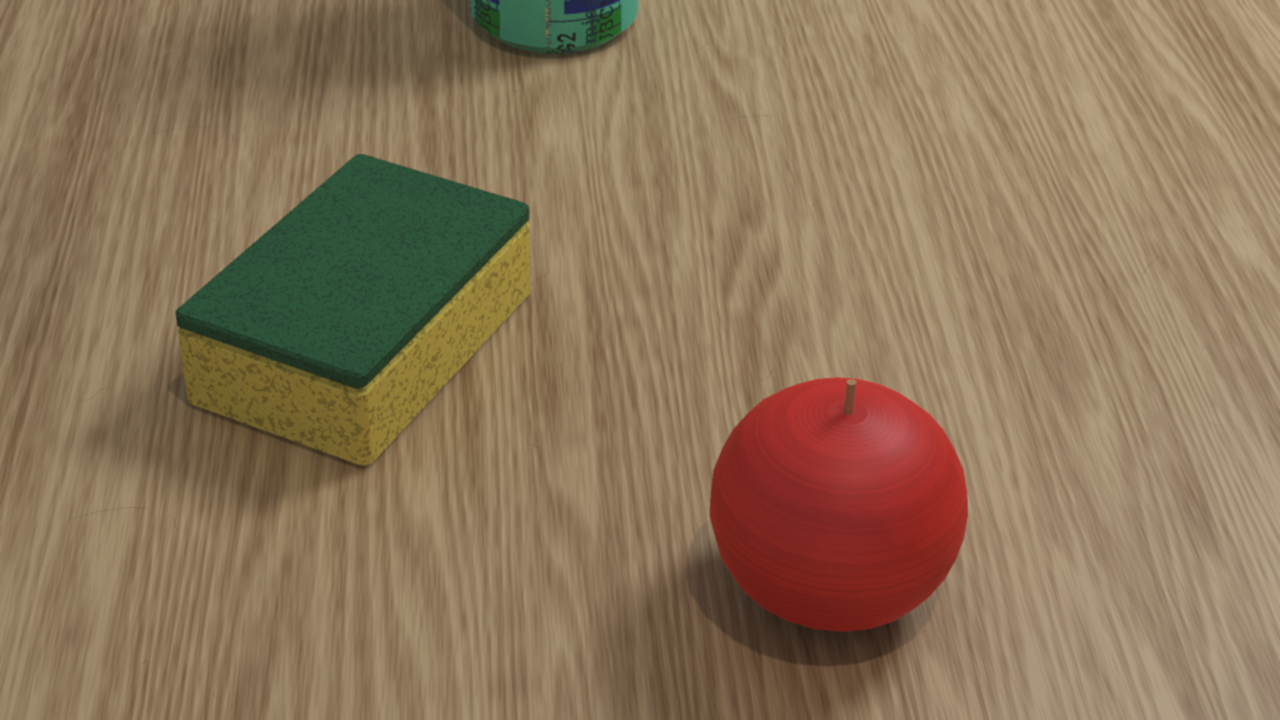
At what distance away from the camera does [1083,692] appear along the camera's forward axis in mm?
554

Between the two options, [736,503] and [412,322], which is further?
[412,322]

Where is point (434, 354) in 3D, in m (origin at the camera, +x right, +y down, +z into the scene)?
(-0.064, -0.002, 0.636)

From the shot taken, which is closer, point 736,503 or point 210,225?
point 736,503

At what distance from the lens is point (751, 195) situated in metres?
0.74

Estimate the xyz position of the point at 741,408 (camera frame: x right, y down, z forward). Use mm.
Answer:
(32, 15, 647)

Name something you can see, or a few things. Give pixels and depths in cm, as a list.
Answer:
- sponge (356, 307): 62.3 cm

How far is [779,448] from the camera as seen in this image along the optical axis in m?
0.54

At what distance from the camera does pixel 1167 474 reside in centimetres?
62.7

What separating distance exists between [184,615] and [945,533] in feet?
0.69

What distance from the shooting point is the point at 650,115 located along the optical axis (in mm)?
786

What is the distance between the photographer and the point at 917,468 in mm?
536

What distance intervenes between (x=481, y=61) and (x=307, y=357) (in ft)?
0.81

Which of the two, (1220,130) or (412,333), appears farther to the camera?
(1220,130)

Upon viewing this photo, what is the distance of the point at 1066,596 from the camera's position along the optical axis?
58.4 cm

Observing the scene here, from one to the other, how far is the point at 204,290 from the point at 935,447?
0.23 metres

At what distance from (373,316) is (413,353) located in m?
0.02

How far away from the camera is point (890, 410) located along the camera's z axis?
54.7 centimetres
